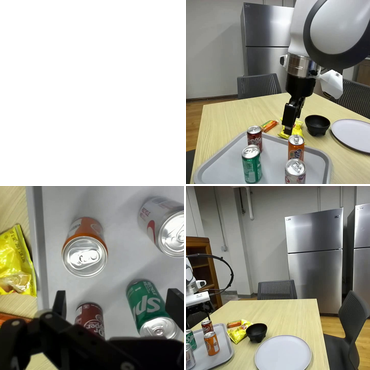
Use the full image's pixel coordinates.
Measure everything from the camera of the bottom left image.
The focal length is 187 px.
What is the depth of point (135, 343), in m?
0.091
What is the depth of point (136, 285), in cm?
33.8
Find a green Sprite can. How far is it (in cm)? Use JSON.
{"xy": [143, 298], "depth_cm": 30.1}
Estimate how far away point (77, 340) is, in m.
0.085
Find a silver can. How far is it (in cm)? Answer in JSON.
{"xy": [153, 219], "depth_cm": 23.2}
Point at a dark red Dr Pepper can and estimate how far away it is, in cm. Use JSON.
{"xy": [91, 316], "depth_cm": 34.0}
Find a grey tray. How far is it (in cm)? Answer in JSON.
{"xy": [120, 262], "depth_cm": 33.7}
